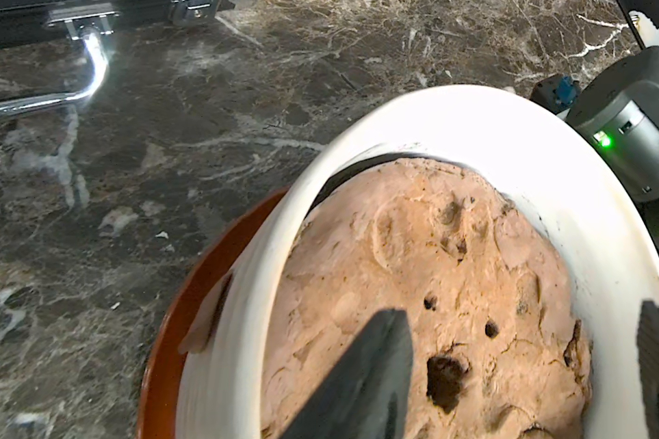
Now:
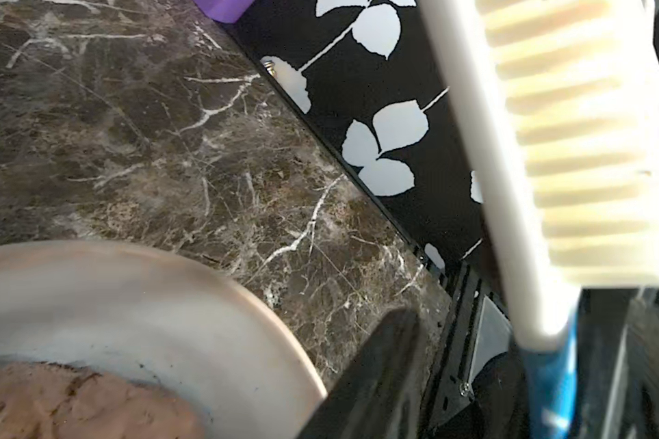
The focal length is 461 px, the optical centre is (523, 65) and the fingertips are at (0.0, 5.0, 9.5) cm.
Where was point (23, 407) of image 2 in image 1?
[481, 207]
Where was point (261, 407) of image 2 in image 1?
[616, 300]
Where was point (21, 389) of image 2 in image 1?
[481, 194]
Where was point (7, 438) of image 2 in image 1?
[472, 222]
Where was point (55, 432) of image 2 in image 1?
[494, 233]
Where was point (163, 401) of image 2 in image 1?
[550, 252]
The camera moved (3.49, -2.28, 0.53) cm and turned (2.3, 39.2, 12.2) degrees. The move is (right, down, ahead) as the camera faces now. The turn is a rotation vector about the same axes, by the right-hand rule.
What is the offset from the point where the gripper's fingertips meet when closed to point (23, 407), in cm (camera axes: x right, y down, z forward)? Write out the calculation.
Same point in image 1: (481, 207)
Lens distortion: small
Corrected for the turn = (481, 207) rotated by (-2.3, -39.2, -12.2) degrees = (126, 334)
Shift in x = 126 - 23 = 103 px
Pixels from centre = 126 - 523 = -397 px
Depth = (focal length * move right - pixels from centre * move ahead) / shift = (461 * 3.49 - (-397) * 0.53) / 103 = (1608.89 - (-210.41)) / 103 = 1819.3 / 103 = 17.7 cm
Right of the camera ~ -19.3 cm
Down from the camera ~ 12.4 cm
From the fingertips = (right, down, depth) - fingertips = (-19.3, 12.4, 17.7) - (0.0, 5.0, 9.5) = (-19.3, 7.4, 8.2) cm
Between the fingers? no
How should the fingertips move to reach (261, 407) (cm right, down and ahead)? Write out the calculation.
Same point in image 1: (616, 300)
Lens distortion: small
Corrected for the turn = (616, 300) rotated by (-2.3, -39.2, -12.2) degrees = (340, 350)
Shift in x = 340 - 261 = 79 px
Pixels from centre = 340 - 523 = -183 px
Depth = (focal length * move right - pixels from centre * move ahead) / shift = (461 * 3.49 - (-183) * 0.53) / 79 = (1608.89 - (-96.99)) / 79 = 1705.88 / 79 = 21.6 cm
Right of the camera ~ -12.3 cm
Down from the camera ~ 15.1 cm
From the fingertips = (right, down, depth) - fingertips = (-12.3, 15.1, 21.6) - (0.0, 5.0, 9.5) = (-12.3, 10.1, 12.1) cm
Between the fingers? no
